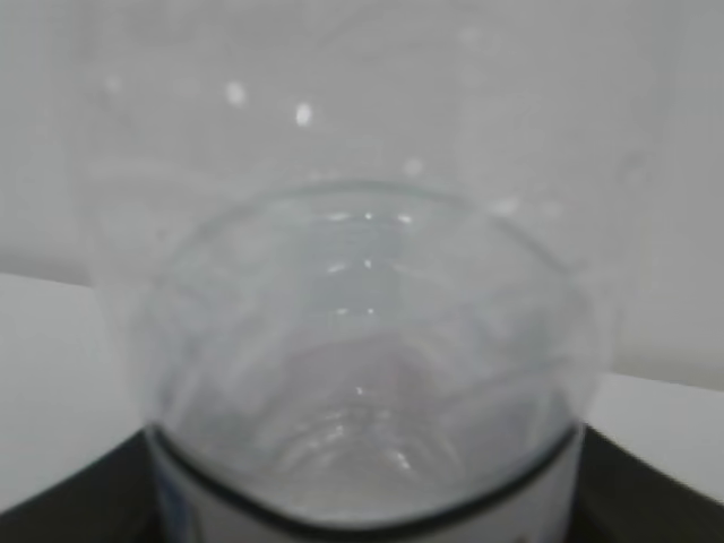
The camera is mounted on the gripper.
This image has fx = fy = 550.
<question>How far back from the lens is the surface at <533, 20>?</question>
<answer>203 millimetres</answer>
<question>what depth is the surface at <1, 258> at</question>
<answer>314 millimetres</answer>
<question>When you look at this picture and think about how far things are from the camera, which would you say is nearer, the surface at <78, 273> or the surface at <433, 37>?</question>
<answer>The surface at <433, 37></answer>
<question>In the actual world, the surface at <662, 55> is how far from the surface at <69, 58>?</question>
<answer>247 millimetres</answer>
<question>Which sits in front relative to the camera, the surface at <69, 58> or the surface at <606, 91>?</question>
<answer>The surface at <606, 91></answer>
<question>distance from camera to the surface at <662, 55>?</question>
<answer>201 millimetres</answer>
